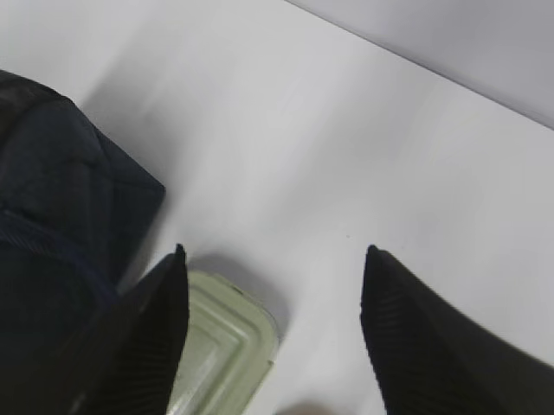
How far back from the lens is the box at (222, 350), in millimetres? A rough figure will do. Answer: 314 millimeters or so.
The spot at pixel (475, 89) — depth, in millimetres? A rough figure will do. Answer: About 411 millimeters from the camera.
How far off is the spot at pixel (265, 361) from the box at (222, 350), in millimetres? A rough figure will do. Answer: Straight line: 32 millimeters.
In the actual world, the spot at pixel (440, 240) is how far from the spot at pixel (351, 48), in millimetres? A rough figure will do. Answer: About 202 millimeters apart.
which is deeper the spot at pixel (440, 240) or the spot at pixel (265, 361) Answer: Farther: the spot at pixel (440, 240)
